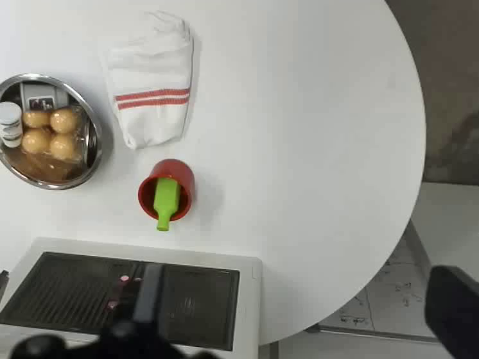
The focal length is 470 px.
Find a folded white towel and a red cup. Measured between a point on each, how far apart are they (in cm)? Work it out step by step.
Folded white towel: at (155, 70), depth ≈ 73.0 cm
Red cup: at (173, 168), depth ≈ 78.7 cm
Offset in the image plane ≈ 14.6 cm
Depth offset = 78.7 − 73.0 = 5.7 cm
Straight-line distance = √(offset in the image plane² + depth offset²) = √(14.6² + 5.7²) = 15.7 cm
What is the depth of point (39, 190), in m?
0.907
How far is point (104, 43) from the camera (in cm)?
73.0
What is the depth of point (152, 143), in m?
0.782
